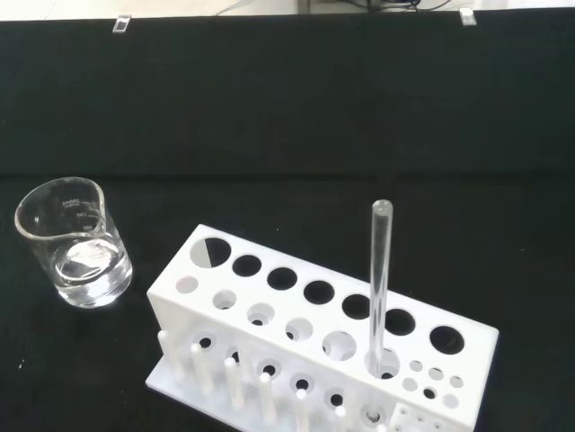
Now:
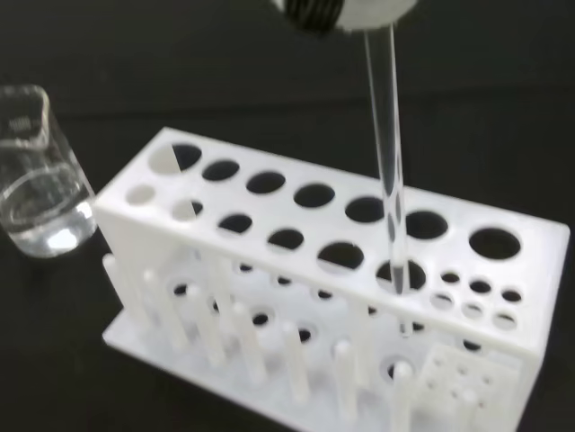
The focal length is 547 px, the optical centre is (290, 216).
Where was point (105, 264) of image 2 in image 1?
[159, 336]
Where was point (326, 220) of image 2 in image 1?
[328, 314]
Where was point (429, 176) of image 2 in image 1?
[399, 248]
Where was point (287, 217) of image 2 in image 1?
[300, 310]
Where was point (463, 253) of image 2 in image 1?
[424, 346]
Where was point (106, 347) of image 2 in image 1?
[149, 389]
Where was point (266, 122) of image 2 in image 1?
[266, 187]
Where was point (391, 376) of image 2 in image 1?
[368, 419]
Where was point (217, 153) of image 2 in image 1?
[243, 249]
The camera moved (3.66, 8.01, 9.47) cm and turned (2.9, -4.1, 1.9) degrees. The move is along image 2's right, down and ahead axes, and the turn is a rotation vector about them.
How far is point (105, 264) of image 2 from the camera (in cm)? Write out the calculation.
Match in image 1: (159, 336)
Lens distortion: small
With the camera's turn undone = (159, 336) rotated by (-2.9, 4.1, -1.9) degrees = (203, 367)
Disparity in y = 367 - 264 = 103 px
Pixels from centre = 367 - 216 = 151 px
Depth = (focal length × move down - pixels from centre × move ahead) / disparity = (547 × 8.01 - 151 × 9.47) / 103 = (4381.47 - 1429.97) / 103 = 2951.5 / 103 = 28.7 cm
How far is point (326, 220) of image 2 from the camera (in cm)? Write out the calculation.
Match in image 1: (328, 314)
Lens distortion: small
With the camera's turn undone = (328, 314) rotated by (-2.9, 4.1, -1.9) degrees = (372, 342)
Disparity in y = 342 - 220 = 122 px
Pixels from centre = 342 - 216 = 126 px
Depth = (focal length × move down - pixels from centre × move ahead) / disparity = (547 × 8.01 - 126 × 9.47) / 122 = (4381.47 - 1193.22) / 122 = 3188.25 / 122 = 26.1 cm
